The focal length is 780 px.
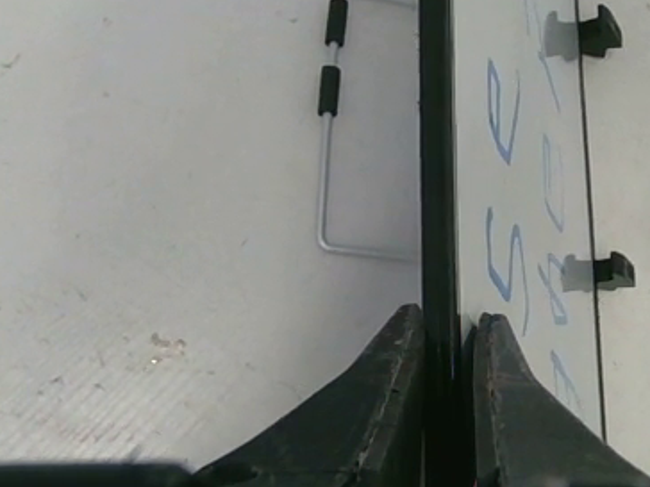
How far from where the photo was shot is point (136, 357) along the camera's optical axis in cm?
37.1

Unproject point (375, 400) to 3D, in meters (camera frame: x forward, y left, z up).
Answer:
(0.097, -0.007, -0.020)

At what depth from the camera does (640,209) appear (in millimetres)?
440

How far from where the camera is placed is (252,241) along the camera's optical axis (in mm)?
394

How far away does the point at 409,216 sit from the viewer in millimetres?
412

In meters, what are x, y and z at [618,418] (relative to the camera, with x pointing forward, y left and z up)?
(0.404, -0.161, -0.097)

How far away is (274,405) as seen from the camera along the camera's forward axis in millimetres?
376

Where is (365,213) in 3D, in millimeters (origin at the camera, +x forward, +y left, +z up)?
(408, -22, 16)

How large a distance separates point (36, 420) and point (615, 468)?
32.7 cm

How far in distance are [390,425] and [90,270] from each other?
309 millimetres

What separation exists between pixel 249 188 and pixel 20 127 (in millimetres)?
105

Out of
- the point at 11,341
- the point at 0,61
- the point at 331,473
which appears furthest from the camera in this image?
the point at 0,61

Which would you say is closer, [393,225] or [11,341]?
[11,341]

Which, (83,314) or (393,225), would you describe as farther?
(393,225)

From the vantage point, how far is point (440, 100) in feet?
0.447

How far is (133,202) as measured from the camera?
38.8cm

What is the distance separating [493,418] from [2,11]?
1.240 ft

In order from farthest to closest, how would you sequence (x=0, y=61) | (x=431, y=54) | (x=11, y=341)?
1. (x=0, y=61)
2. (x=11, y=341)
3. (x=431, y=54)

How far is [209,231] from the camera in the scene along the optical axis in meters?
0.391

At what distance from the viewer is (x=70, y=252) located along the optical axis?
1.240 feet

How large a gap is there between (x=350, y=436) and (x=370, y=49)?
1.214 ft

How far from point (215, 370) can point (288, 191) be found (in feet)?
0.312
